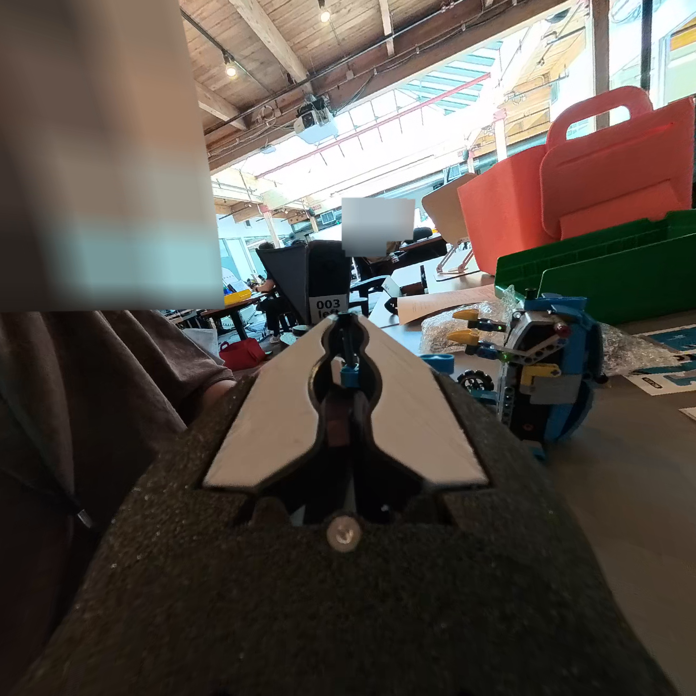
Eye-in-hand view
Say which is more distant from the camera: point 470,462 or point 270,381. point 270,381
Distance of point 277,550 from camera < 10 centimeters? Answer yes or no. Yes.
What depth does the camera see point 396,628 at? Answer in cm. A rough figure will do. Number only. 4
How far does the camera sit from point 661,249? Answer in cm. A rough figure will do. Number only. 36
